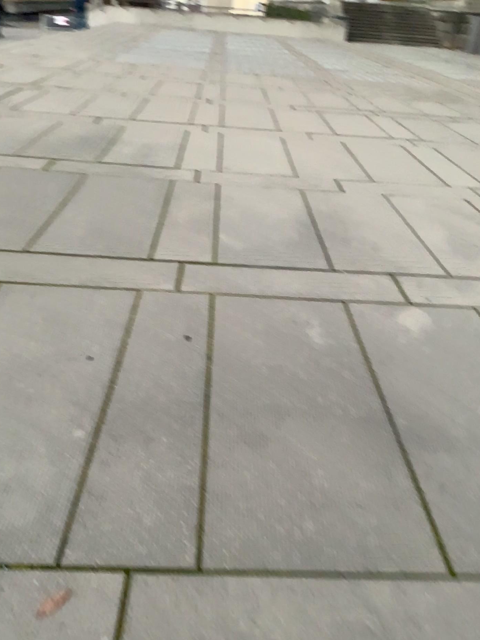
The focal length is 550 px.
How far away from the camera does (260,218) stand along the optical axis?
13.9 feet

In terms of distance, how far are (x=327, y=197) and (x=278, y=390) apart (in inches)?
115

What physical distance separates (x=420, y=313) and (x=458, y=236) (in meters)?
1.50

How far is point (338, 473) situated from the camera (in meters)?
1.93

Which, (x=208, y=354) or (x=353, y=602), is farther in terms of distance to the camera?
(x=208, y=354)

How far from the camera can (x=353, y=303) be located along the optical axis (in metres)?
3.08

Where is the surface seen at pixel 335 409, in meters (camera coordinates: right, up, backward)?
(0.39, -0.37, -2.25)

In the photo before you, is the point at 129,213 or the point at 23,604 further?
the point at 129,213

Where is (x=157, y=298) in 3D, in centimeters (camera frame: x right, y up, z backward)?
(-44, 12, -294)

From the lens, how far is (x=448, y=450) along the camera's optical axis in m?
2.07

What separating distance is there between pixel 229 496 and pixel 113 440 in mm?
485

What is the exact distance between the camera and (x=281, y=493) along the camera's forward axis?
71.8 inches

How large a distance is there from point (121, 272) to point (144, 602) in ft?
6.77

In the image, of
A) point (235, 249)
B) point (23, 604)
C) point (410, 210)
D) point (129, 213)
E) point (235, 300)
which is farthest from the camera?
point (410, 210)

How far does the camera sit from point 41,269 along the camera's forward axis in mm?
3154

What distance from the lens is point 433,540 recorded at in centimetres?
171

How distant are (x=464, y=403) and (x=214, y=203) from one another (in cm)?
277

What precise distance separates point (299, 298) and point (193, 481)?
4.85 ft

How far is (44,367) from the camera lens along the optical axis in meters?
2.33

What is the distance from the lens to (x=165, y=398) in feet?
7.26

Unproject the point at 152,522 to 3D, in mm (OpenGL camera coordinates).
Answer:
(-269, -622, -1683)

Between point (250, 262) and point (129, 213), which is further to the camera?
point (129, 213)

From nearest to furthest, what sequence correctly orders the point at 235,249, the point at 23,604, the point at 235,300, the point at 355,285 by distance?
the point at 23,604, the point at 235,300, the point at 355,285, the point at 235,249
